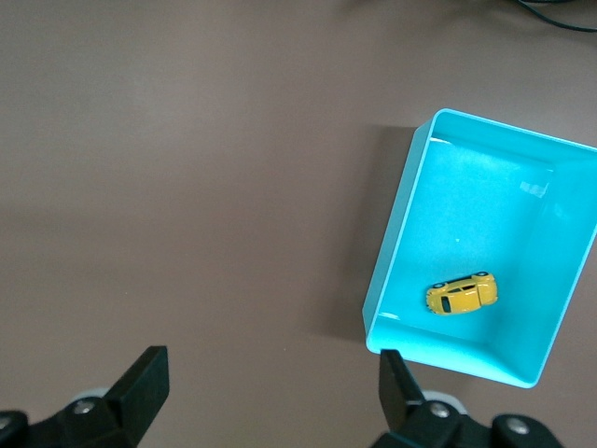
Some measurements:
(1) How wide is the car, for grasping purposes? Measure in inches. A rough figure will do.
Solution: 2 inches
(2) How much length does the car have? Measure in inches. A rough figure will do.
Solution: 4 inches
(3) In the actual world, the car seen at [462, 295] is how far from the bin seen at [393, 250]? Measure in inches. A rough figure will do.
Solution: 6 inches
